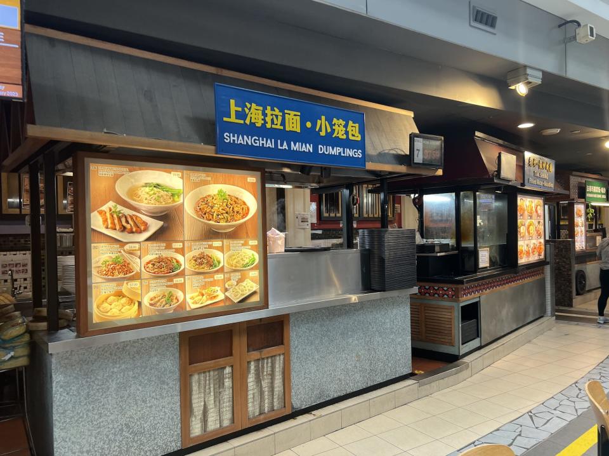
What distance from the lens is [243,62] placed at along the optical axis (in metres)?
3.77

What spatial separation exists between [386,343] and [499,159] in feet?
10.9

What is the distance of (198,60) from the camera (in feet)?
12.2

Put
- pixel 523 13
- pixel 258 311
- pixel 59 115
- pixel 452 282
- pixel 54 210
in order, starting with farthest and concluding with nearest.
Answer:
pixel 452 282, pixel 523 13, pixel 258 311, pixel 54 210, pixel 59 115

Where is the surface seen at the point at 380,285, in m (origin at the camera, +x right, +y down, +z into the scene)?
(0.80, 0.60, 4.59)

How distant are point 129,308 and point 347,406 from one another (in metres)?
2.33

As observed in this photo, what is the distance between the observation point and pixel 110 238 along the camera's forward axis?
2.97 meters

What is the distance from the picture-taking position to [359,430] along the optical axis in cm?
410

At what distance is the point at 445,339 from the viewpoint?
585 cm

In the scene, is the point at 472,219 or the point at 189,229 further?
the point at 472,219

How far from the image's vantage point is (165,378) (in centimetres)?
326

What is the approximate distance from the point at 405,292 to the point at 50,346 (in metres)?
3.44

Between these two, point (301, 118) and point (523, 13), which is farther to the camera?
point (523, 13)

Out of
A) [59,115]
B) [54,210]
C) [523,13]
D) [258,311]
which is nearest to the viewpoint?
[59,115]

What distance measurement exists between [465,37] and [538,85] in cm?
207

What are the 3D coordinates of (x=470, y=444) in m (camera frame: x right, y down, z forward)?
(1.44, 1.88, 3.77)

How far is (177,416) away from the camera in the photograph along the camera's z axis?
3293 mm

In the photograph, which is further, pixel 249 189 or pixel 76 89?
pixel 249 189

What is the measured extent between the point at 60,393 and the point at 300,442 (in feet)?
6.61

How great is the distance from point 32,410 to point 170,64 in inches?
119

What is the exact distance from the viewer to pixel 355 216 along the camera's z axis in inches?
392

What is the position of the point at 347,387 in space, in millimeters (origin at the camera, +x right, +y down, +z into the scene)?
(439, 1606, 4402)

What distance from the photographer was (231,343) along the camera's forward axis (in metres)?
3.62
